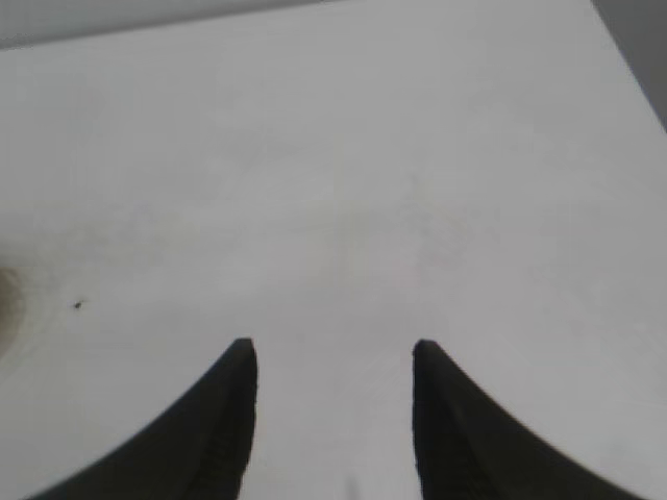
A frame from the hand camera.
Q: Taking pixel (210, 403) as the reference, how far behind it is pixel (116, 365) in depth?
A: About 11.5 in.
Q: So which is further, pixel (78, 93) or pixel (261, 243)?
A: That's pixel (78, 93).
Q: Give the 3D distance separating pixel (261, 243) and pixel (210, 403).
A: I get 13.3 in.
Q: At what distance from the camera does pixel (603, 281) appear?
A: It's roughly 14.8 in from the lens.
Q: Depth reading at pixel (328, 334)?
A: 14.9 in from the camera.
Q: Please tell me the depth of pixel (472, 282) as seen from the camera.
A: Estimated at 15.2 in.
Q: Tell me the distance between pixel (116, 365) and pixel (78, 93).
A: Around 11.9 in.
